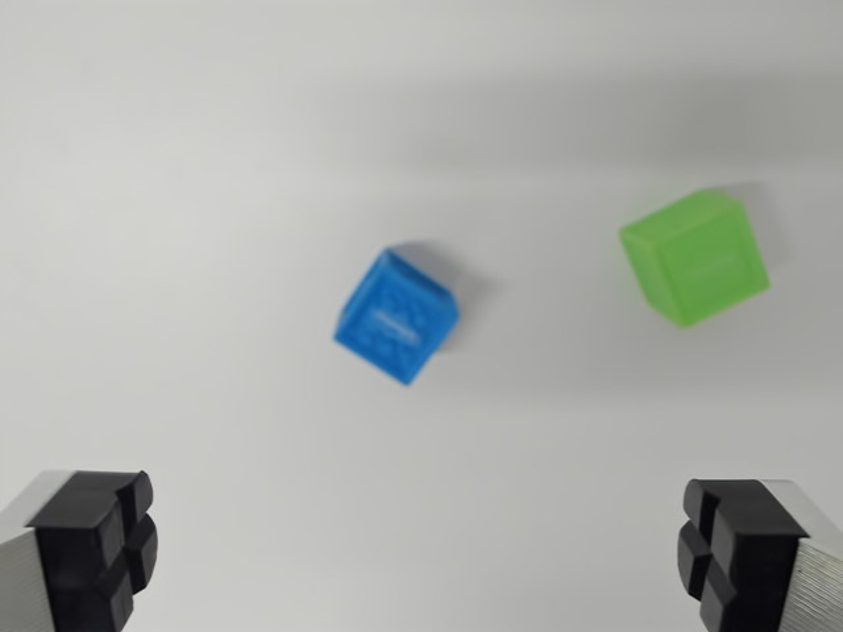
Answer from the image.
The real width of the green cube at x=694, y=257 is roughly 6.8 cm.
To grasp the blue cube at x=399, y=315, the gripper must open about 5.8 cm.
